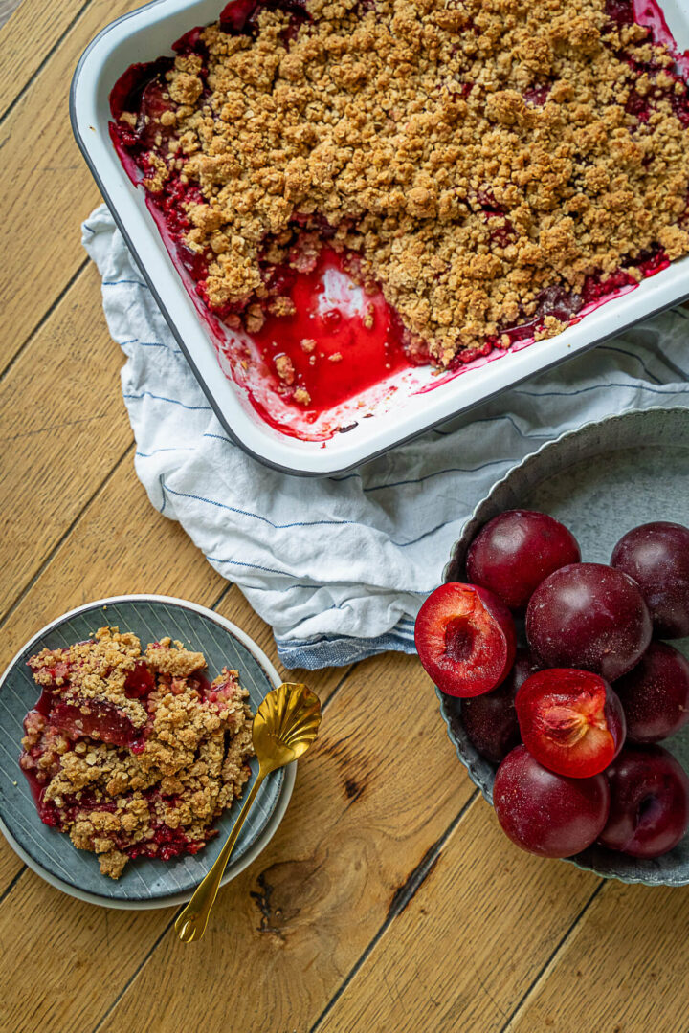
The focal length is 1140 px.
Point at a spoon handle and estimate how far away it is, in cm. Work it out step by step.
Position in the image: (213, 877)
Edges: (183, 939), (263, 772)
Size in the image = sqrt((263 - 183)^2 + (939 - 772)^2) = 185 px
True size ≈ 9.5 cm
Distance = focal length * true size / size in the image = 1140 * 9.5 / 185 = 58.5 cm
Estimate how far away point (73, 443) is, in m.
0.647
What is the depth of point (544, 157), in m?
0.602
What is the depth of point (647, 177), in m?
0.610
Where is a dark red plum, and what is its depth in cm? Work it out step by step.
Position in the image: (588, 620)
Edges: (529, 606), (650, 634)
Size in the image = sqrt((650 - 529)^2 + (634 - 606)^2) = 124 px
True size ≈ 5.7 cm
Distance = focal length * true size / size in the image = 1140 * 5.7 / 124 = 52.4 cm
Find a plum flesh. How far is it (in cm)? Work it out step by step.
Position in the image: (465, 640)
Edges: (450, 582), (479, 694)
Size in the image = sqrt((479 - 450)^2 + (694 - 582)^2) = 116 px
True size ≈ 5.5 cm
Distance = focal length * true size / size in the image = 1140 * 5.5 / 116 = 54.1 cm
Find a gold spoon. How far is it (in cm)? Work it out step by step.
Position in the image: (272, 752)
Edges: (185, 942), (304, 686)
Size in the image = sqrt((304 - 185)^2 + (942 - 686)^2) = 282 px
True size ≈ 14.7 cm
Distance = focal length * true size / size in the image = 1140 * 14.7 / 282 = 59.4 cm
